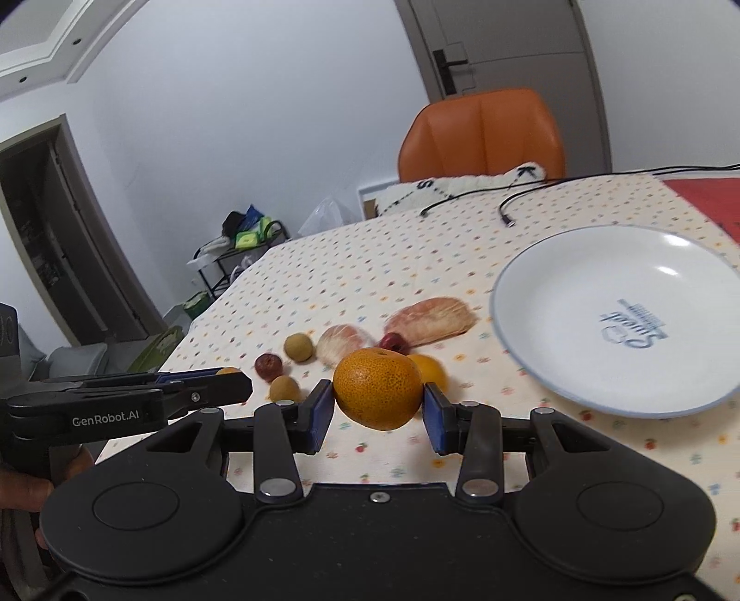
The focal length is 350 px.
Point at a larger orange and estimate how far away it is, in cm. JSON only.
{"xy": [379, 387], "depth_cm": 12.8}
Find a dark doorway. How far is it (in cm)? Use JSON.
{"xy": [86, 293], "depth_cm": 242.1}
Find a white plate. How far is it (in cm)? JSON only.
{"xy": [623, 318], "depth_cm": 21.4}
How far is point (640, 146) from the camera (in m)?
1.04
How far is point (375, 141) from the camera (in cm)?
164.0
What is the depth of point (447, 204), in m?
0.54
